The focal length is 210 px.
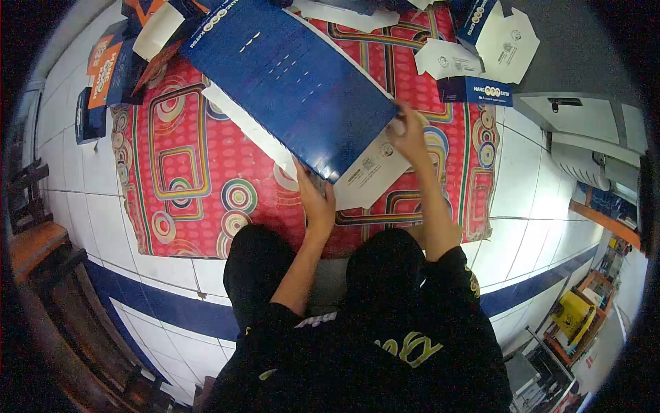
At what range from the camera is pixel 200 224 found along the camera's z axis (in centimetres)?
45.8

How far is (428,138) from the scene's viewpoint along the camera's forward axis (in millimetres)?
445

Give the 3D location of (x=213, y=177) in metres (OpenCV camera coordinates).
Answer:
(-0.271, -0.063, 0.435)

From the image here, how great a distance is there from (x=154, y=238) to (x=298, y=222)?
16.98 inches

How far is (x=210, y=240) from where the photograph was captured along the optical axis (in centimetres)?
46.8

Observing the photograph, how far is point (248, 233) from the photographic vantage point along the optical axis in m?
0.442

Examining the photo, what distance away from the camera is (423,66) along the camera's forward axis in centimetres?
39.1

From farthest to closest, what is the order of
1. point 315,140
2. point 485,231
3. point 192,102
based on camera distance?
point 485,231 > point 192,102 > point 315,140

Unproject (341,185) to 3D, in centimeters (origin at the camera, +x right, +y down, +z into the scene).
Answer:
(2.2, -4.3, 46.4)

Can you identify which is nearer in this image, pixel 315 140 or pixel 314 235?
pixel 315 140

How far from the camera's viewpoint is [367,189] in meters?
0.478

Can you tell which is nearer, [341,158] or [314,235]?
[341,158]

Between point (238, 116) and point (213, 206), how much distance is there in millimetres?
220

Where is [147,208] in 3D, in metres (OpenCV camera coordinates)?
(-0.515, 0.008, 0.429)

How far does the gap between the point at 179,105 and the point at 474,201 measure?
82.6cm

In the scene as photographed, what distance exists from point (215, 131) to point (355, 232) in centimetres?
40.1

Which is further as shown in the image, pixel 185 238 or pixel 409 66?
pixel 185 238

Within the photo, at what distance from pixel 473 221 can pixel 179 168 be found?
80.2cm

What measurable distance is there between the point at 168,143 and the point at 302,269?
0.440 m

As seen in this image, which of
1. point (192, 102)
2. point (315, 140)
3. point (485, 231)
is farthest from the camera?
point (485, 231)

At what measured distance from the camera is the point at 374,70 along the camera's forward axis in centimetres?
39.8

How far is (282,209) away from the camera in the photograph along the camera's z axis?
473mm

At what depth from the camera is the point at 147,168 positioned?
0.399 metres
